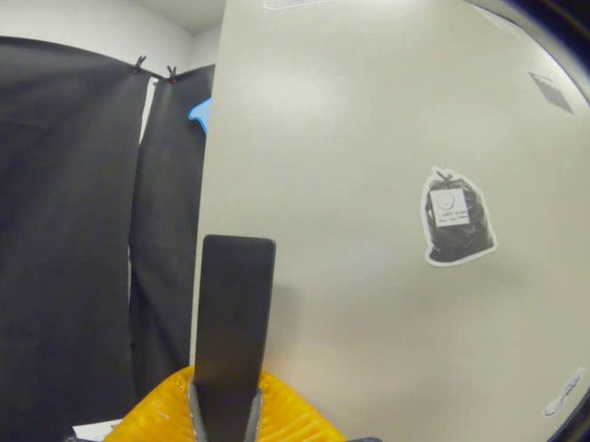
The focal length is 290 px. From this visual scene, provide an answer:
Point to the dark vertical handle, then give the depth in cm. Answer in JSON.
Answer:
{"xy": [233, 326], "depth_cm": 11.8}

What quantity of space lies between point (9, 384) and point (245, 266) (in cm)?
84.3

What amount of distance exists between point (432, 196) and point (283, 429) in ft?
0.47

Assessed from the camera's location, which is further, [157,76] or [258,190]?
[157,76]

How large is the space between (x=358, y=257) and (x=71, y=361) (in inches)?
33.81

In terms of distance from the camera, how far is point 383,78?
16.8 centimetres

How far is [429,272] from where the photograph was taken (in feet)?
0.46

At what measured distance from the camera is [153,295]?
0.86m

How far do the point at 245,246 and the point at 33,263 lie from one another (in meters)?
0.78

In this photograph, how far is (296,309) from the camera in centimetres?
15.8

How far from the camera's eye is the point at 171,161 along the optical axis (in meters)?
0.95

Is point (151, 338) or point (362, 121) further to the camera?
point (151, 338)

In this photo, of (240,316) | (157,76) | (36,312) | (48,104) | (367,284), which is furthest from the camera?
(157,76)

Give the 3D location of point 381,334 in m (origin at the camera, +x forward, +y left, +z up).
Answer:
(0.142, -0.050, -0.067)

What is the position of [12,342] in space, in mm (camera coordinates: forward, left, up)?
(407, 708, -336)

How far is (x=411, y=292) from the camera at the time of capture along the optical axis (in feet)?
0.47

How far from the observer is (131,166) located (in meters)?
0.90

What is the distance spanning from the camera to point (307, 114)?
0.18m
